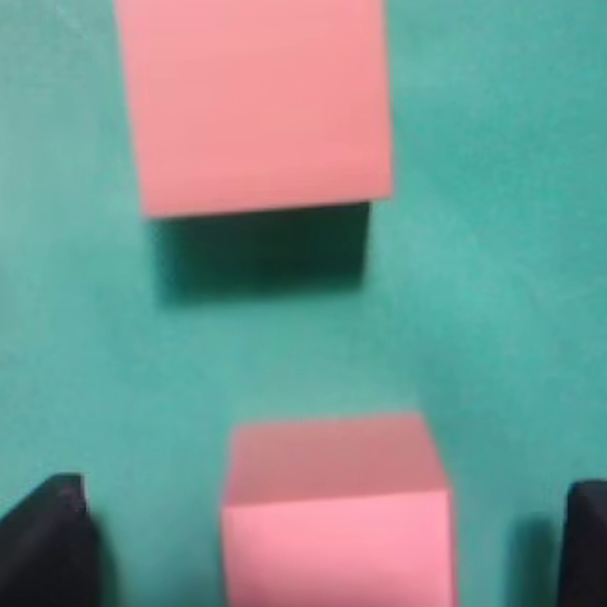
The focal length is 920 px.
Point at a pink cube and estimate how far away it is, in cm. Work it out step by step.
Position in the image: (340, 508)
Edge pixels: (225, 574), (455, 561)
Size in pixels = sqrt((455 - 225)^2 + (574 - 561)^2) = 230 px
Actual size: about 3.0 cm
Distance = focal length * actual size / size in pixels = 920 * 3.0 / 230 = 12.0 cm
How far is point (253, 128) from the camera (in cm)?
11.0
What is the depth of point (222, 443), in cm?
14.6
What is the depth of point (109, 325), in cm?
14.2
